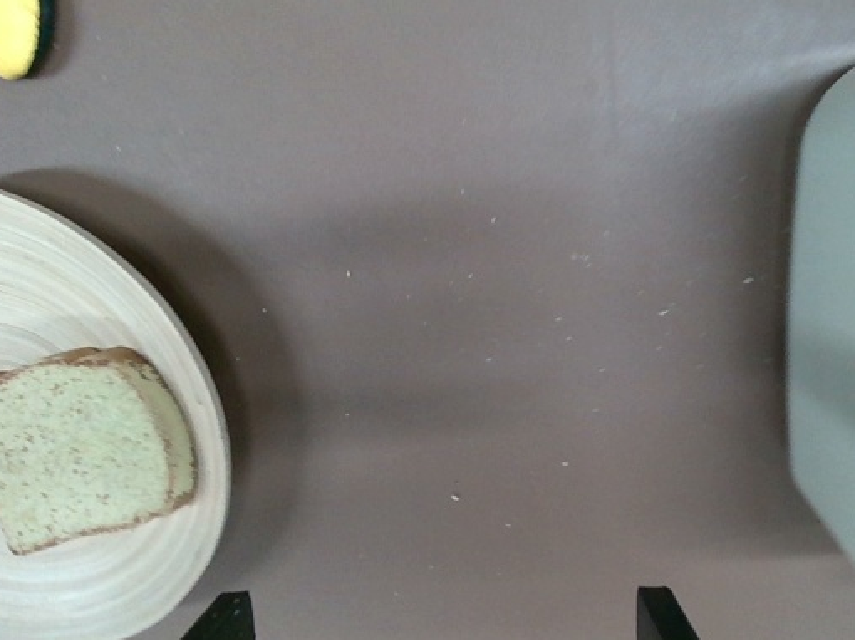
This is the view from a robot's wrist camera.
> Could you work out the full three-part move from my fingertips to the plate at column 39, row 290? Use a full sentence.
Relative to the jaws and in their own frame, the plate is 23.6 cm to the left, 7.8 cm up and 20.5 cm forward.
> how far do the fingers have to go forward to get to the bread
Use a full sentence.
Only counting the approach direction, the bread is forward of the fingertip plane by 20.8 cm.
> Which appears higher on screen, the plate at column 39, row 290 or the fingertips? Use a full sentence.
The plate at column 39, row 290 is higher in the image.
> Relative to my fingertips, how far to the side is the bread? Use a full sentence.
The side-to-side move that centers the gripper on the bread is 22.4 cm to the left.
